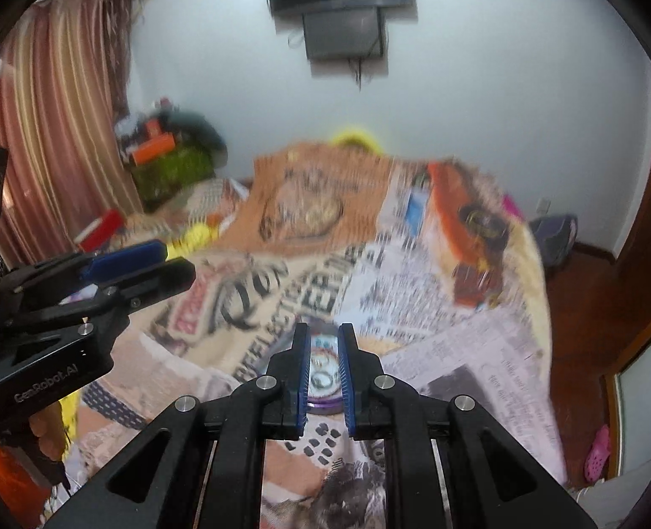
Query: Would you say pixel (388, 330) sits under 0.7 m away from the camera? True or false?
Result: True.
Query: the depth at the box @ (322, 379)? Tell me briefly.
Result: It's 0.236 m away.
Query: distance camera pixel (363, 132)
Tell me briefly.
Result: Depth: 1.292 m.
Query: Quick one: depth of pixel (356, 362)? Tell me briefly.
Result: 0.091 m, roughly.
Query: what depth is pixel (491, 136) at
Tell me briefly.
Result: Estimated at 1.050 m.
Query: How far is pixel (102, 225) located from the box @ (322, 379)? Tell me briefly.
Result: It comes to 1.267 m.
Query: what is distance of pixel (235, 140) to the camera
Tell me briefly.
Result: Roughly 1.520 m.
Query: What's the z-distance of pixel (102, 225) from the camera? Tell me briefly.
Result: Roughly 0.887 m.
